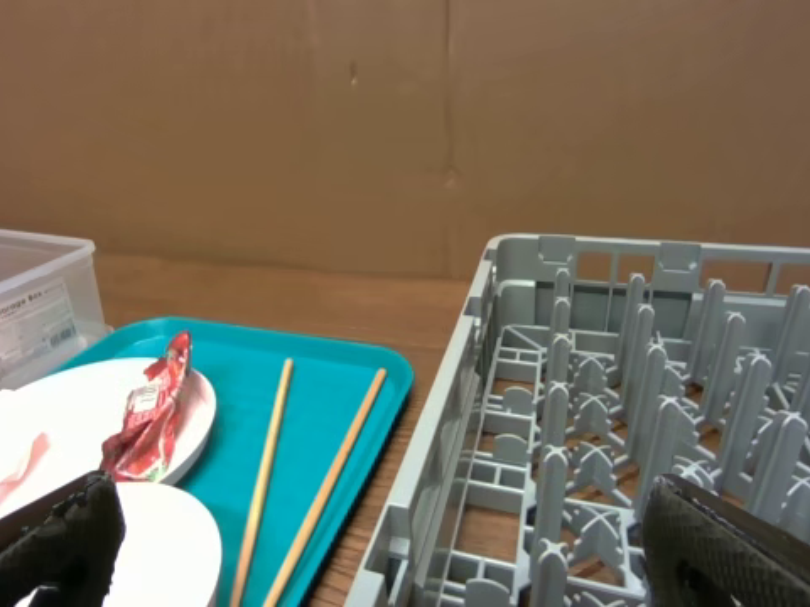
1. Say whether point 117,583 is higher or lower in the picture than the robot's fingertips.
In the picture, point 117,583 appears lower than the robot's fingertips.
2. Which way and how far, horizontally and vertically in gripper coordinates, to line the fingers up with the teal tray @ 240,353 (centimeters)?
Move 13.0 centimeters to the left and 18.0 centimeters down.
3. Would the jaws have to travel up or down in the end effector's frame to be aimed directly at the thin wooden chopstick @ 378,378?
Go down.
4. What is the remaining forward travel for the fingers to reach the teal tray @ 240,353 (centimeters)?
36.3 centimeters more.
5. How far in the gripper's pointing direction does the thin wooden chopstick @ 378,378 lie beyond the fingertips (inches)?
About 12.0 inches, forward only.
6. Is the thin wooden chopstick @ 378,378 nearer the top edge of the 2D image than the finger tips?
Yes.
